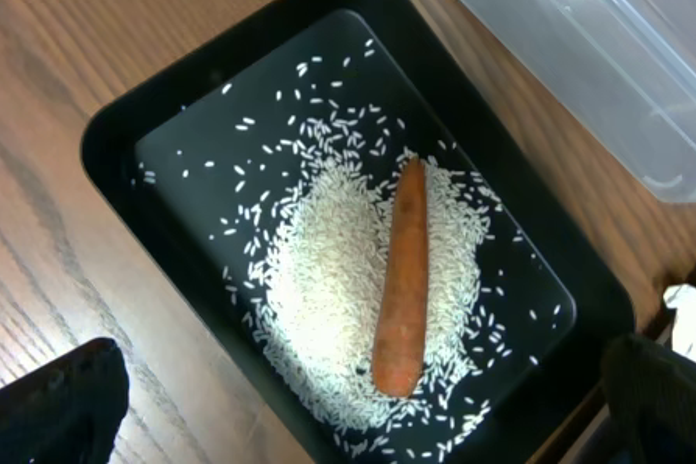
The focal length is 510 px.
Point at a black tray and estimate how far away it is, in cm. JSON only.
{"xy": [349, 7], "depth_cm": 30.3}
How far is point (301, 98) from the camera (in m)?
0.29
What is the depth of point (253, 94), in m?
0.29
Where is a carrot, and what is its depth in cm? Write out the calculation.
Location: (400, 330)
Endpoints: (393, 396), (422, 164)
Span in the image = √((422 - 393)² + (396 - 164)²) = 234 px
Actual span ≈ 12.8 cm
Distance from the camera = focal length · actual span / span in the image = 510 · 12.8 / 234 = 27.9 cm
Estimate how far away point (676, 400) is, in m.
0.07
